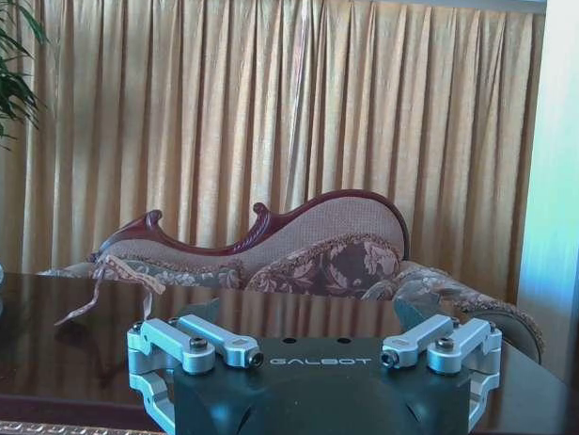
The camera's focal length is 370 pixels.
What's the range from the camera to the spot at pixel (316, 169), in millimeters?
~2502mm
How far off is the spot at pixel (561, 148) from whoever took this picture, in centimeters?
~185.8cm
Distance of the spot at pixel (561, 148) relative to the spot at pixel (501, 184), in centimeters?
~66.2cm
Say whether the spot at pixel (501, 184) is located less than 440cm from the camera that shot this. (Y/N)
Y
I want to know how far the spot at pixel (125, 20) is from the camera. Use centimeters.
~241.5cm
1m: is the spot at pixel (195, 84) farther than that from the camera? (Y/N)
Y
